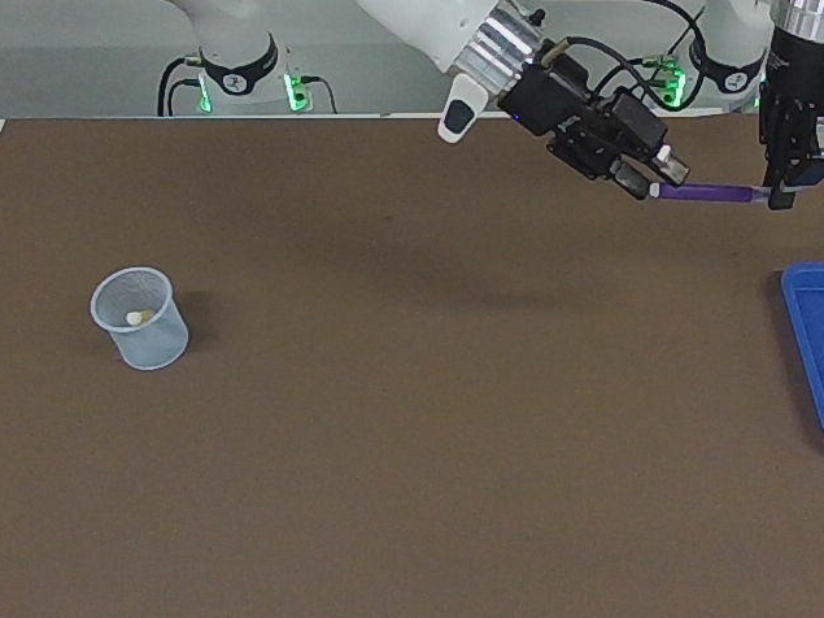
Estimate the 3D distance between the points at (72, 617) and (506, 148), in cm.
80.6
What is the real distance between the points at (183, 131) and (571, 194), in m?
0.597
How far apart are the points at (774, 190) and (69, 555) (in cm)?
81.5
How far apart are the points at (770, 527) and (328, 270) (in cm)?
62.8
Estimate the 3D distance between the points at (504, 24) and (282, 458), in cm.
55.3
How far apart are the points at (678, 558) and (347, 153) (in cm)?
72.6
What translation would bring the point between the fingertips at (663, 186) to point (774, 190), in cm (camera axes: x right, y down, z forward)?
10.1, 0.4, -0.7
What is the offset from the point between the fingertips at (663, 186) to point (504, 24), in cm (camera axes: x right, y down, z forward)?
-15.1, -12.7, -8.2
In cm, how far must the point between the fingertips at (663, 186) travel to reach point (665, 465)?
35.2
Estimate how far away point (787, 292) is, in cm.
103.6
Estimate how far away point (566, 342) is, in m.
1.015
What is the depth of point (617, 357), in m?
1.002
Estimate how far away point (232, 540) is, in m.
0.862
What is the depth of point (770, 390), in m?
0.977
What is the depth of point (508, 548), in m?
0.864
